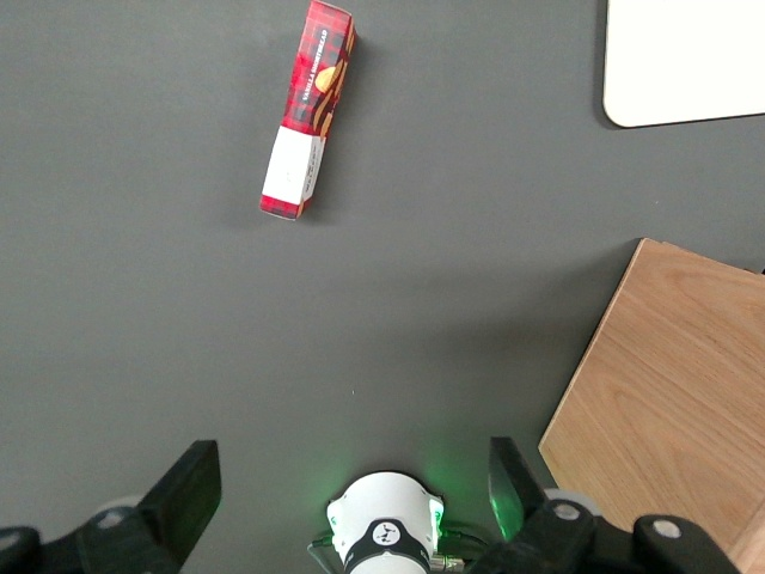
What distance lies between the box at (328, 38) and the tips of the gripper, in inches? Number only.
16.3
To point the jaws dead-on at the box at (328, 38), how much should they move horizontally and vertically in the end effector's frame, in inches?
1.6 to the left, 9.8 up
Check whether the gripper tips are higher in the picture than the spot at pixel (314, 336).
no
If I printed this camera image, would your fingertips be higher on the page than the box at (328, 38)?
no
